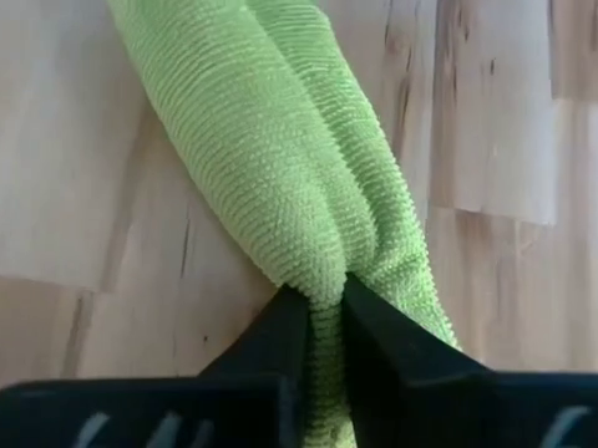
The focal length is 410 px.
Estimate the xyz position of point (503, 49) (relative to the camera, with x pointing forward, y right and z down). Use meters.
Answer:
(0.123, 0.061, -0.053)

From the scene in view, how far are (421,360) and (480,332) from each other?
0.047 meters

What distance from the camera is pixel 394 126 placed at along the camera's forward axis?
11.2 centimetres

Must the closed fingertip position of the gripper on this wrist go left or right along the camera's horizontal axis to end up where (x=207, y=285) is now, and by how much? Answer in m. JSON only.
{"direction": "left", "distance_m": 0.029}

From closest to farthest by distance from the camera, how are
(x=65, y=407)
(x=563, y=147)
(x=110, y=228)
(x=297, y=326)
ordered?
(x=65, y=407) → (x=297, y=326) → (x=110, y=228) → (x=563, y=147)

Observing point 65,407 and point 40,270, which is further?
point 40,270

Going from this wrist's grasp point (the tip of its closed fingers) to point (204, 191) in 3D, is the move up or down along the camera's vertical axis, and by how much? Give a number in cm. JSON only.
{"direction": "up", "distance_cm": 2.7}

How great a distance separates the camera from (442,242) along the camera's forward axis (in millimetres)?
106

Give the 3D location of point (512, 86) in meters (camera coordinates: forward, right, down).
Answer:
(0.120, 0.063, -0.040)

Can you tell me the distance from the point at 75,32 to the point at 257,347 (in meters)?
0.099

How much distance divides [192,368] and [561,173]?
111 mm

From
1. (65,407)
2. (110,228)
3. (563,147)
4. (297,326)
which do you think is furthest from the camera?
(563,147)

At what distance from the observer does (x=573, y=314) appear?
0.347 ft

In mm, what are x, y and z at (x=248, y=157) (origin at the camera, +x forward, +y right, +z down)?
(98, -12, -16)

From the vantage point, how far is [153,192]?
3.93 inches

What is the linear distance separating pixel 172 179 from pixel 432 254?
0.069 meters

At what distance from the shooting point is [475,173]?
11.2 cm

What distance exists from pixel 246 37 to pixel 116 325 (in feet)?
0.257

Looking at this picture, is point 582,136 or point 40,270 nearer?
point 40,270

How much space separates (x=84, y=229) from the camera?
9.5 cm

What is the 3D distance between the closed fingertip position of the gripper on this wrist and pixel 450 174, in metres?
0.047

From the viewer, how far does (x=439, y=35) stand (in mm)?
121

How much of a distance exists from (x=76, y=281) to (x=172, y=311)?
23mm

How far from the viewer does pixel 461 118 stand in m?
0.115

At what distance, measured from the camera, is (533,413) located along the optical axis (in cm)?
3.6

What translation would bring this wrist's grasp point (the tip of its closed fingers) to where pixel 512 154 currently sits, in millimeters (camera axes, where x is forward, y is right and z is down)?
(5, 53, -38)

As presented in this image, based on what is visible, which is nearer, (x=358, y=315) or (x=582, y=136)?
(x=358, y=315)
